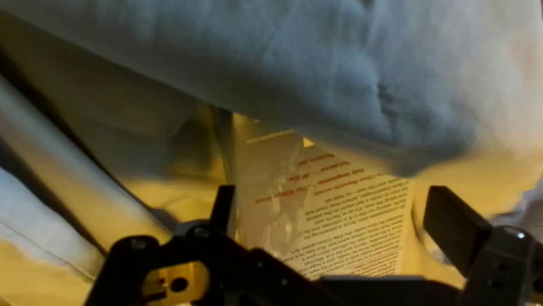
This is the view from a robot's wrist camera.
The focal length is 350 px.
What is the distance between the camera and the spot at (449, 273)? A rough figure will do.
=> 0.28 meters
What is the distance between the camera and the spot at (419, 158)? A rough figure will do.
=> 0.15 meters
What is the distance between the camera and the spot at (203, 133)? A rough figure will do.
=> 0.15 meters
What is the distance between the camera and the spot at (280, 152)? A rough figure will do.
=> 0.16 meters
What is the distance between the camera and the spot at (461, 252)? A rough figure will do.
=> 0.13 meters
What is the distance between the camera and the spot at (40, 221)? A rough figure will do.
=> 0.13 meters
